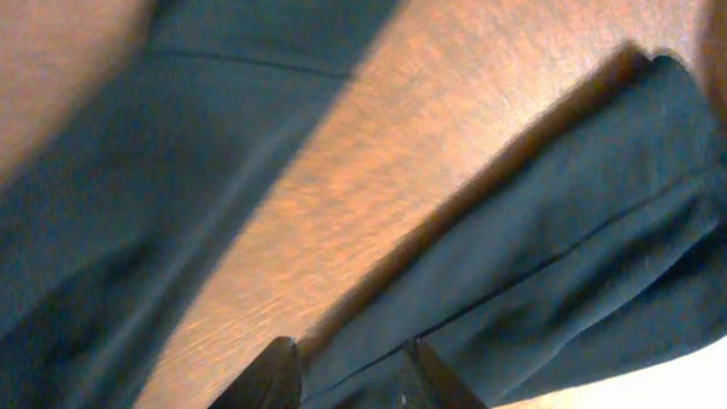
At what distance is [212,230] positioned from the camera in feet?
0.592

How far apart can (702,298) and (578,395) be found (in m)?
0.069

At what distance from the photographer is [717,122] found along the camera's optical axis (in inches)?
6.63

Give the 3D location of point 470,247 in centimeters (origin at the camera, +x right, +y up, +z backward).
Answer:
(4.5, -1.8, -18.3)

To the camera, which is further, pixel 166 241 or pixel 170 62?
pixel 166 241

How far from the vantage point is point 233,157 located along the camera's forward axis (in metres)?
0.172

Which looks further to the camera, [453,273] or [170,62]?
[453,273]

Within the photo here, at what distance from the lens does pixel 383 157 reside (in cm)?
17.3

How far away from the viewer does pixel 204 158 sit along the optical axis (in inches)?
6.77

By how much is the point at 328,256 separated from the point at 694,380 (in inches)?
7.15

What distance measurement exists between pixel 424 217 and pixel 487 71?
0.063 meters

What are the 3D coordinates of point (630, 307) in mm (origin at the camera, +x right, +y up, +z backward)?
(117, -45, -189)

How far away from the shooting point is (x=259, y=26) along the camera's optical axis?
0.515 ft

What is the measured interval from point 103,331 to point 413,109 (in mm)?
171

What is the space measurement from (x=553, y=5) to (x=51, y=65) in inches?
7.65

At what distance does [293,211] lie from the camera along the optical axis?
0.588 feet

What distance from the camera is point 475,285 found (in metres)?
0.188

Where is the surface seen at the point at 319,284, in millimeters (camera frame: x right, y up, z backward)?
(-20, -36, -189)

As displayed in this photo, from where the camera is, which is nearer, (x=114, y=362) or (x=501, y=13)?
(x=501, y=13)

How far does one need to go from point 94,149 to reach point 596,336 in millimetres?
232

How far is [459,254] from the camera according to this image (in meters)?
0.184
